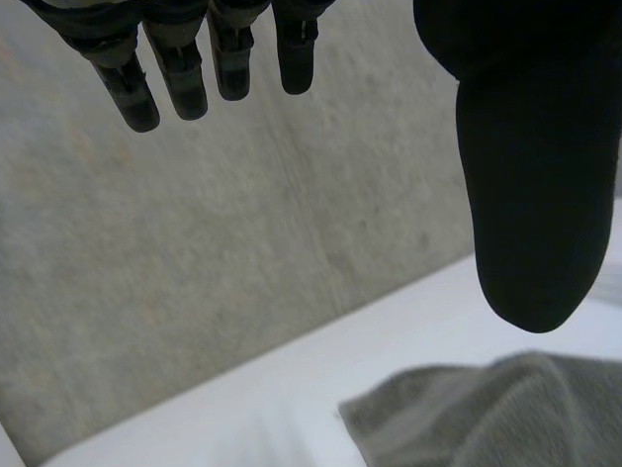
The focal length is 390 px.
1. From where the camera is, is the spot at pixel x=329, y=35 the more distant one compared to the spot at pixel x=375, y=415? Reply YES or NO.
YES
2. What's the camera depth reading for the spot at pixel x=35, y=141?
~22.7 inches
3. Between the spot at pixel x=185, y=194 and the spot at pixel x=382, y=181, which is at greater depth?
The spot at pixel x=382, y=181
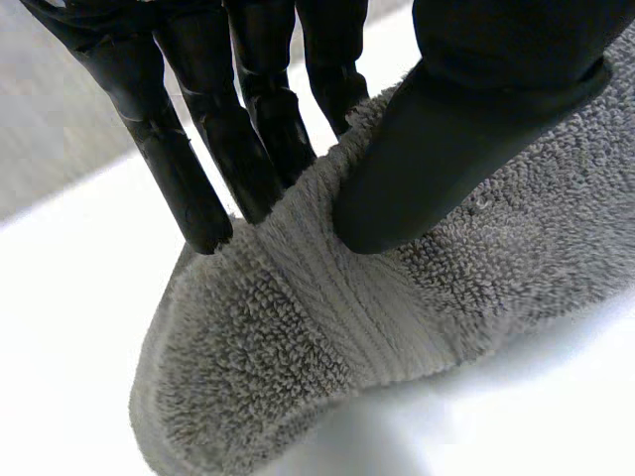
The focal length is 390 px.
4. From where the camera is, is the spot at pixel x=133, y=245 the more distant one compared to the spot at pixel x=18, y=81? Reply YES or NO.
NO
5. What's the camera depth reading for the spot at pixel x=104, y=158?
~24.0 inches
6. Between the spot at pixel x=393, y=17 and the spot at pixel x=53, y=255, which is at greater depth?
The spot at pixel x=393, y=17
